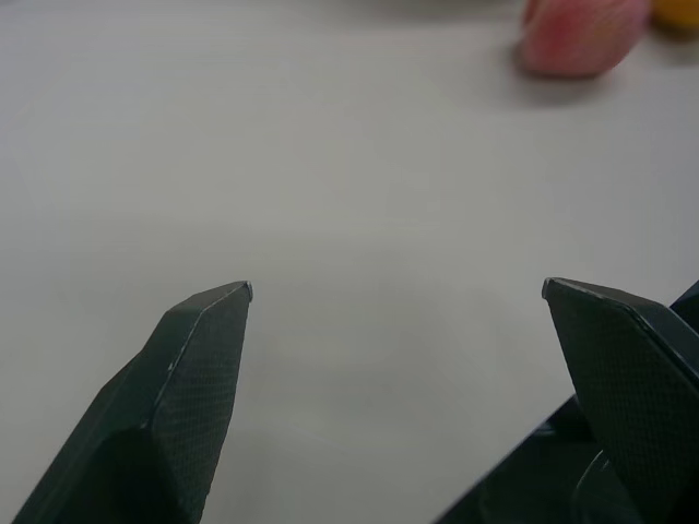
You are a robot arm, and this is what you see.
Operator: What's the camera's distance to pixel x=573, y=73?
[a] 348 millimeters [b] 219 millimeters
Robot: b
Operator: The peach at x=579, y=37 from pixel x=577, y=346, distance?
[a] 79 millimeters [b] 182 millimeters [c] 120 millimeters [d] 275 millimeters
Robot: b
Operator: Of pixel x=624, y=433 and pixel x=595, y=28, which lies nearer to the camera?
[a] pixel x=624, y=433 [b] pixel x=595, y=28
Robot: a
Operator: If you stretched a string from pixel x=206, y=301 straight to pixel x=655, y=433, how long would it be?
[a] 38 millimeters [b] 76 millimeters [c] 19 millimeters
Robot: b
